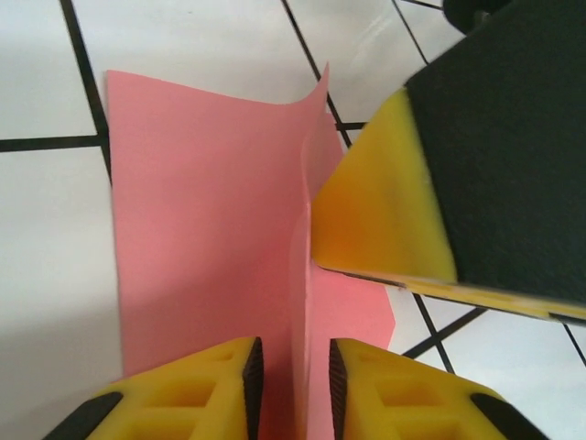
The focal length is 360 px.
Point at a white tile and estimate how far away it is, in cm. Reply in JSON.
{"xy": [59, 329], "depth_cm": 8.7}
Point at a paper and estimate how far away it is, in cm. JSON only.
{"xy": [218, 174], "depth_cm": 12.6}
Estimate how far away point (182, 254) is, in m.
0.11
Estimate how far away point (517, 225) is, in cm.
5.3
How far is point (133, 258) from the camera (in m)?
0.10
